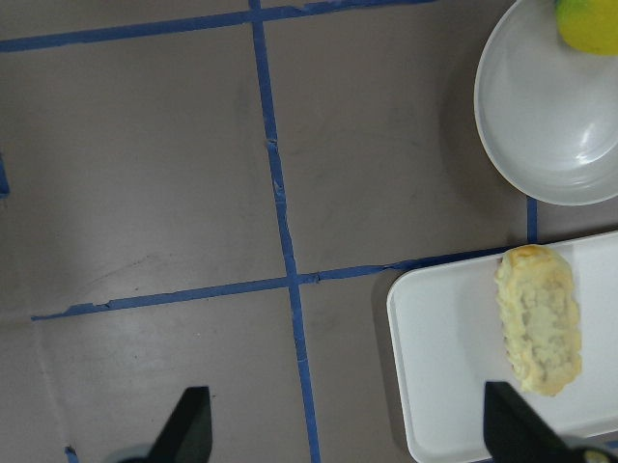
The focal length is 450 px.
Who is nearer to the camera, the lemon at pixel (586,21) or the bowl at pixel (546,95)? The lemon is closer.
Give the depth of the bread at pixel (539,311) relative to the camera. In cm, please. About 40.8 centimetres.
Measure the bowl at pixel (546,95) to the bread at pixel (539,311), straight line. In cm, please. About 19.7 centimetres.
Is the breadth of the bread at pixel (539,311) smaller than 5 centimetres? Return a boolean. False
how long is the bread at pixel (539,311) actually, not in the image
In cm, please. Looks like 15.1 centimetres.
